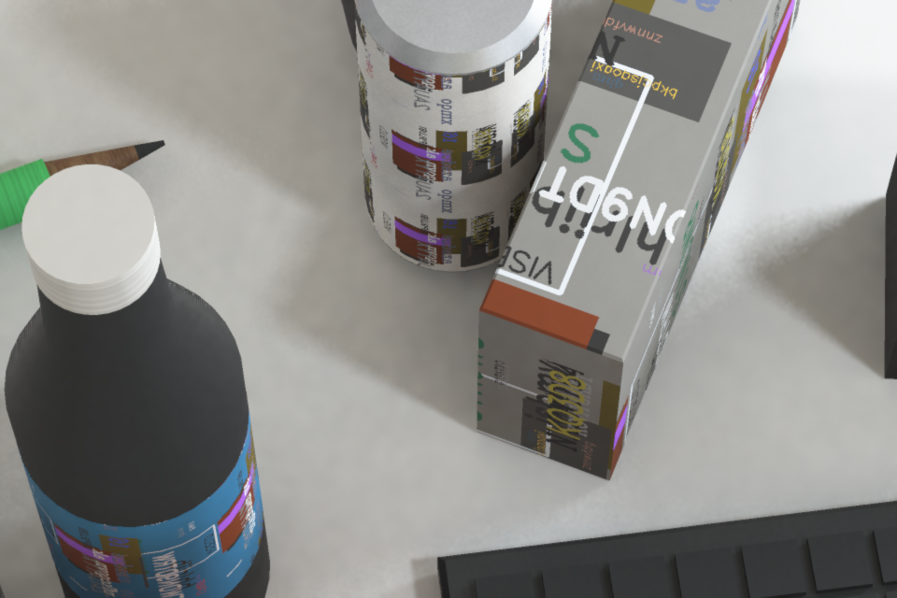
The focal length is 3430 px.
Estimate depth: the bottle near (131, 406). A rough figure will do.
32 inches
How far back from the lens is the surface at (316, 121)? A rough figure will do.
41 inches
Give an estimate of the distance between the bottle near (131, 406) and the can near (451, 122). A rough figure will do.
6 inches
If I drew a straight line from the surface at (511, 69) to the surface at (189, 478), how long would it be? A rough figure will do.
6 inches
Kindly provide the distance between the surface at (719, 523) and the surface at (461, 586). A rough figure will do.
3 inches
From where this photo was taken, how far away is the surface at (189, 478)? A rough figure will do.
34 inches
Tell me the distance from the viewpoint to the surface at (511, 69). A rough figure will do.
36 inches
